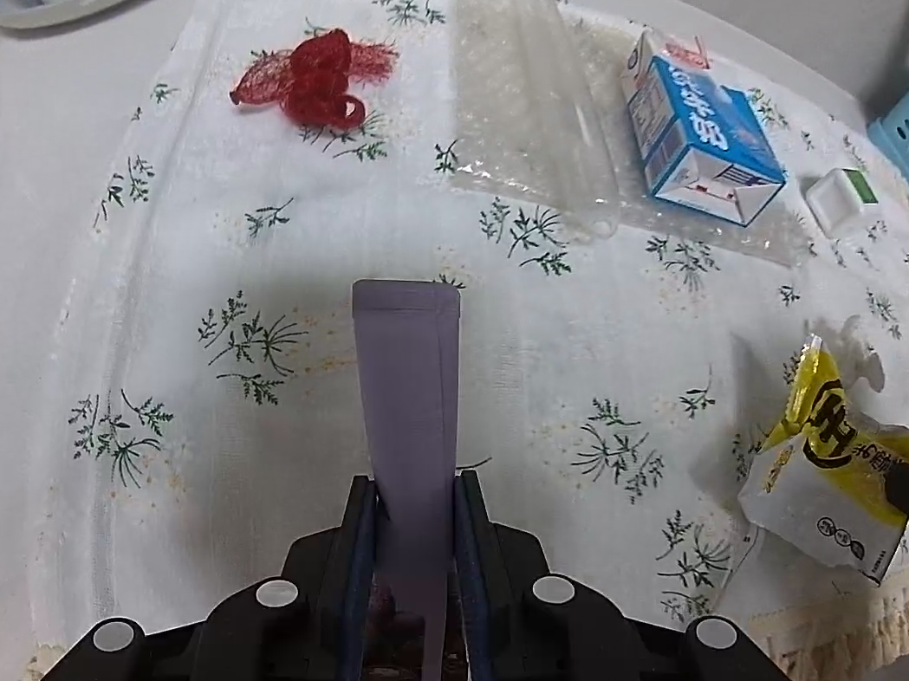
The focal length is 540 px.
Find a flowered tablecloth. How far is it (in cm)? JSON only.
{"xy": [209, 249], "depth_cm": 20.6}
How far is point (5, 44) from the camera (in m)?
0.240
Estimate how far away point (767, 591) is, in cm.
19.0
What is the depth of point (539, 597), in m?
0.076
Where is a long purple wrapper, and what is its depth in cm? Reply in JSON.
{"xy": [408, 405], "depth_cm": 12.5}
